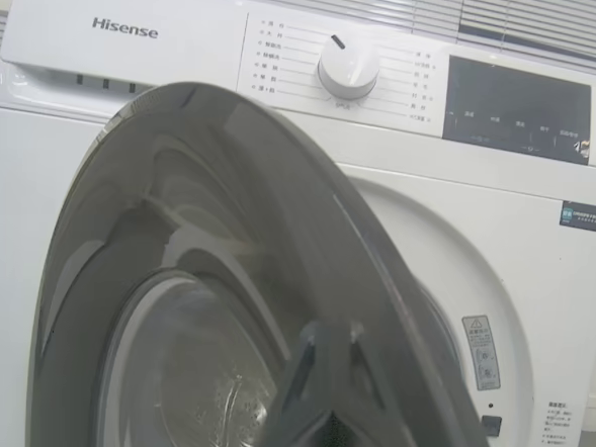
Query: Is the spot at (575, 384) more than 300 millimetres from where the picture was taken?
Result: Yep
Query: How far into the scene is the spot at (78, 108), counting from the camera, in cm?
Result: I'd estimate 46.6 centimetres.
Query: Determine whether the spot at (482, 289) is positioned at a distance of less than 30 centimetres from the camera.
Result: Nope
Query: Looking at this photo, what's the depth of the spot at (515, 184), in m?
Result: Close to 0.473 metres.
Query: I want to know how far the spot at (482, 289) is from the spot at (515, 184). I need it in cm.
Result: It's about 10.8 centimetres.
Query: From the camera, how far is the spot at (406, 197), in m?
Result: About 0.468 metres.
